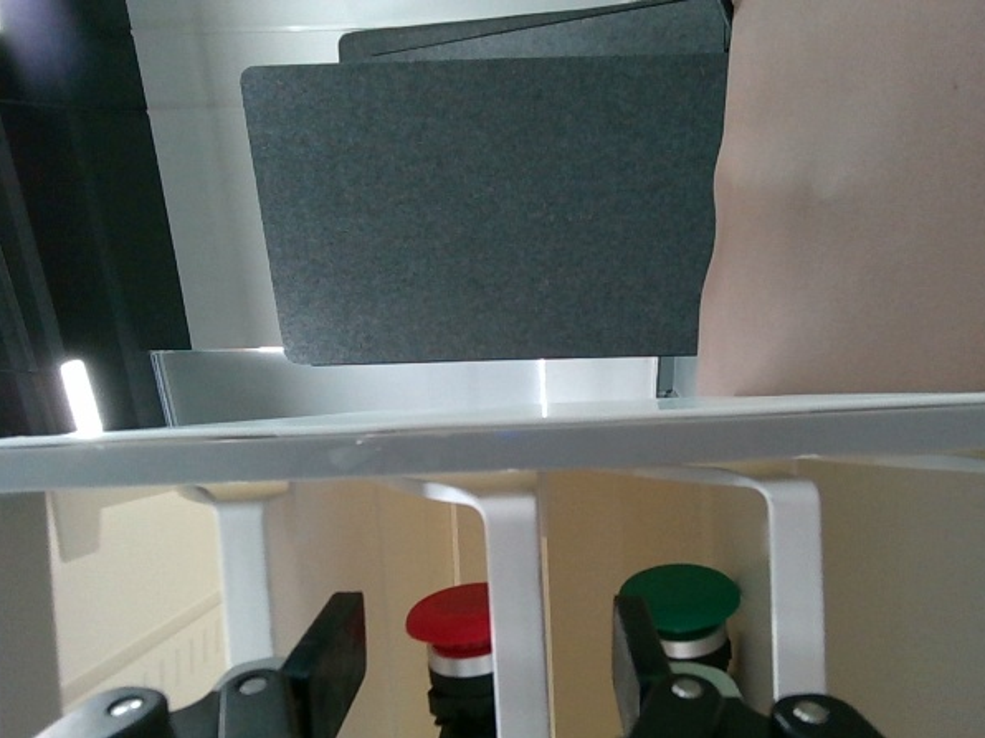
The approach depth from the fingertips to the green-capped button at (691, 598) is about 0.04 metres.
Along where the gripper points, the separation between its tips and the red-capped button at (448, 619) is 0.03 metres.
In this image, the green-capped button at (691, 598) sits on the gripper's right.
